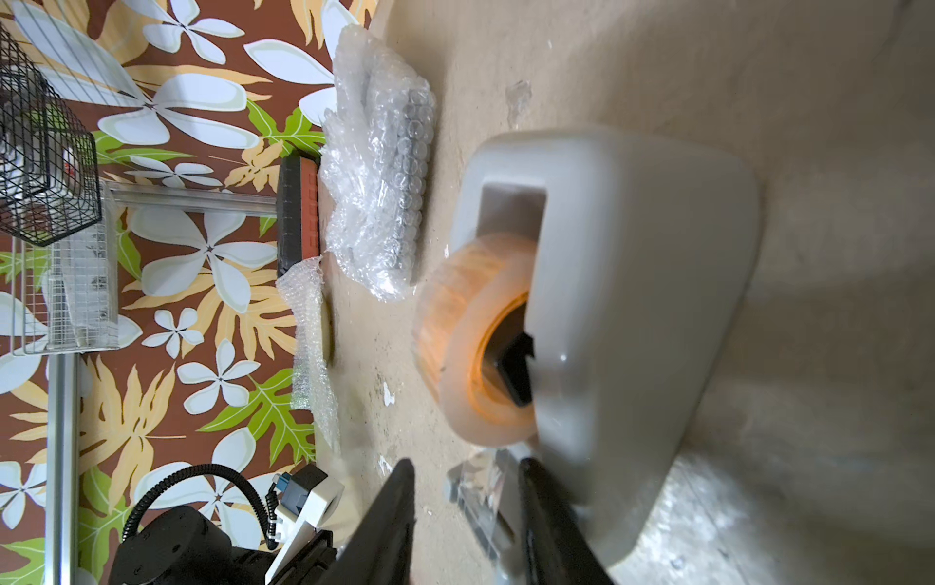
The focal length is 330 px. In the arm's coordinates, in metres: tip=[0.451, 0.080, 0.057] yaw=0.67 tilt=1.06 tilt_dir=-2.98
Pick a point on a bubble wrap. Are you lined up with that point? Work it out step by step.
Bubble wrap: pixel (378, 130)
Spot straight below the gripper: (517, 459)
Error right in the picture ≈ -0.110 m
Error up in the picture ≈ 0.133 m
Picture right, in the arm's axes = (cos(yaw), sin(yaw)) = (cos(0.67), sin(0.67)) = (0.784, 0.621)
Picture up, in the arm's axes = (-sin(yaw), cos(yaw)) = (-0.621, 0.784)
Move = error right · picture right + error up · picture up = -0.110 · (0.784, 0.621) + 0.133 · (-0.621, 0.784) = (-0.169, 0.036) m
Target = tip + move = (0.451, 0.080) + (-0.169, 0.036) = (0.282, 0.116) m
Distance to move = √((-0.169)² + 0.036²) = 0.173 m
Lined up (within 0.02 m)? 0.173 ≥ 0.02, so no
